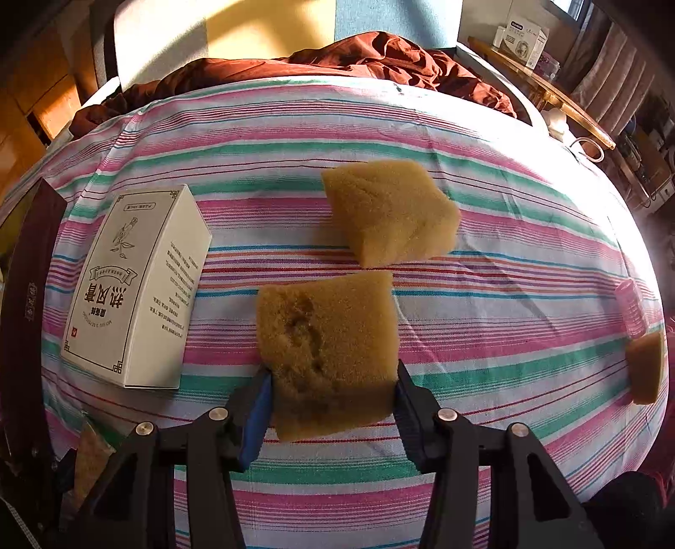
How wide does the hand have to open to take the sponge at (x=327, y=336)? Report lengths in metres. Something like 0.054 m.
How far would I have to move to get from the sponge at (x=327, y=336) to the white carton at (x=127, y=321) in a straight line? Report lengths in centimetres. Close to 8.3 cm.
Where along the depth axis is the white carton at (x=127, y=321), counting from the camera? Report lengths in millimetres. Roughly 79 mm.
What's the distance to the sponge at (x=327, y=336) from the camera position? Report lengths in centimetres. 10.3 cm.
